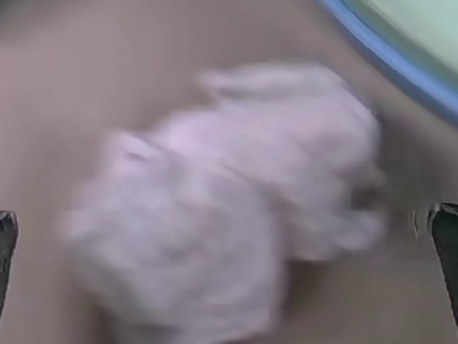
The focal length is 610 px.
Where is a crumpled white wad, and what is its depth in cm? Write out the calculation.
Location: (209, 208)
Edge pixels: (96, 296), (370, 111)
Size in pixels = √((370 - 96)² + (296 - 111)²) = 331 px
True size ≈ 5.6 cm
Distance from the camera = focal length × true size / size in pixels = 610 × 5.6 / 331 = 10.3 cm
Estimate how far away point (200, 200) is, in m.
0.096
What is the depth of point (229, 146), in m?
0.101
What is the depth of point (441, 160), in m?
0.112
